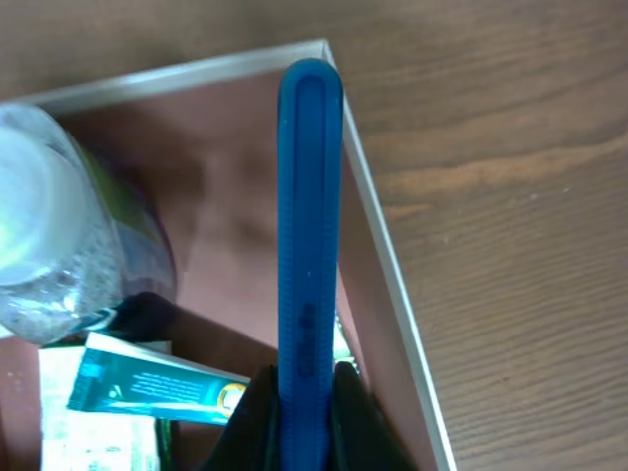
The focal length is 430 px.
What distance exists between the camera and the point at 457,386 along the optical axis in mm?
233

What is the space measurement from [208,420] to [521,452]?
0.551 feet

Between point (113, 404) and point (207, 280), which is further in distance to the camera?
point (207, 280)

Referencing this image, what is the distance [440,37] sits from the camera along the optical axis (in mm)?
267

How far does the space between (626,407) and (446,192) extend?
15.4cm

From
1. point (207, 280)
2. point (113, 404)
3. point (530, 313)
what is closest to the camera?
point (113, 404)

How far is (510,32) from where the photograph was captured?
27.3 cm

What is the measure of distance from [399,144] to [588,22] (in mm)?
154

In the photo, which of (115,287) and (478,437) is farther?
(478,437)

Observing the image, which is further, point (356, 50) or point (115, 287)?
point (356, 50)

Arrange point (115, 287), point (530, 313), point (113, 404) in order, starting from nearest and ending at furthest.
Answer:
point (115, 287) → point (113, 404) → point (530, 313)

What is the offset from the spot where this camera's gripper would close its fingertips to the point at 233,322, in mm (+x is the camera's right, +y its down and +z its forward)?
(-37, 12, 127)

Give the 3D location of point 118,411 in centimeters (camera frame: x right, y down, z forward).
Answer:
(-8.4, 7.5, 17.6)

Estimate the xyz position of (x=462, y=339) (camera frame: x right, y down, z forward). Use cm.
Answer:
(8.2, 5.7, 23.8)

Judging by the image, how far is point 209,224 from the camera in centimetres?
22.9

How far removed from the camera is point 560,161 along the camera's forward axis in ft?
0.860

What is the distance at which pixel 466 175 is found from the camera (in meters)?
0.254

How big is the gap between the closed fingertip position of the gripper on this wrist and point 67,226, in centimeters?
7.5

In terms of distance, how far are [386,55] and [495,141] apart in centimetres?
8.4

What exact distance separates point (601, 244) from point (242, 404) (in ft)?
0.850

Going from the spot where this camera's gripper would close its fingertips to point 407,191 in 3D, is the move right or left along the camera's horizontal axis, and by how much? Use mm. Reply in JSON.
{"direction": "right", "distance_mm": 59}

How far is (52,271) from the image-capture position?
117mm

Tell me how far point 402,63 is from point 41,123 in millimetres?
204

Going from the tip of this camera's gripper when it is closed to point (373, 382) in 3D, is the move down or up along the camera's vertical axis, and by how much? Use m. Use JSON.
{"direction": "down", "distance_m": 0.040}

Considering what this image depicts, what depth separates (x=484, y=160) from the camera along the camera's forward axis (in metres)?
0.257

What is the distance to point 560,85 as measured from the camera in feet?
0.888

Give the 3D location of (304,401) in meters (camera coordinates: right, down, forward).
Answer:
(-0.002, 0.030, 0.076)
